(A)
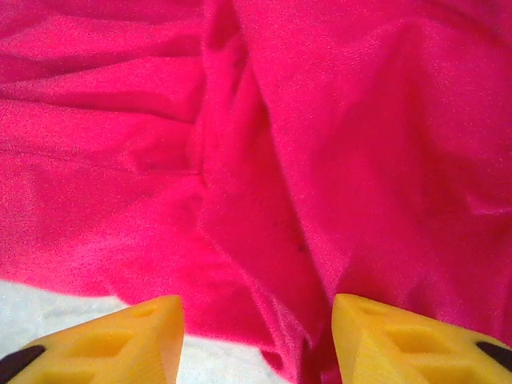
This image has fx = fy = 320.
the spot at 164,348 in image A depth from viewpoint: 0.077m
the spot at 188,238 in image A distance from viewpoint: 0.141m
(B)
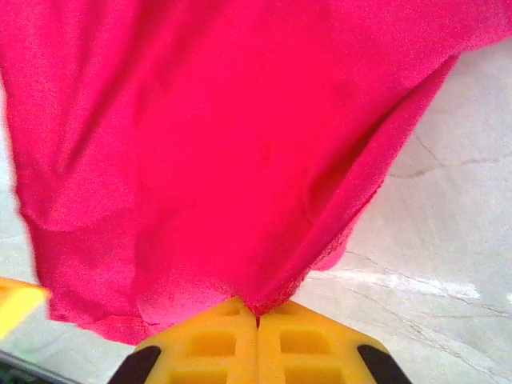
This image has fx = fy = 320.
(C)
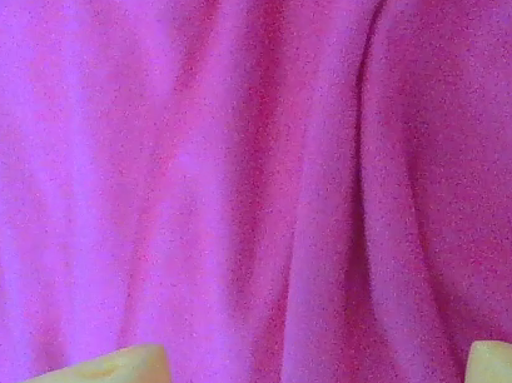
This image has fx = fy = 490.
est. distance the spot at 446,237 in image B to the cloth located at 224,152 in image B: 0.134m
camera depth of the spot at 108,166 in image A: 0.165m
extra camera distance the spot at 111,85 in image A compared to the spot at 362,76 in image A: 0.064m
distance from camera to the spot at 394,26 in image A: 0.101m
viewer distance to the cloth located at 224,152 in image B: 0.199m
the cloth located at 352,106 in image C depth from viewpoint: 0.121m
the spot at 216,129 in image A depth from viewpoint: 0.139m
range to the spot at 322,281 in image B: 0.198m
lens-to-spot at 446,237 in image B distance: 0.163m
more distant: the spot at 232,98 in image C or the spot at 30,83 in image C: the spot at 30,83 in image C
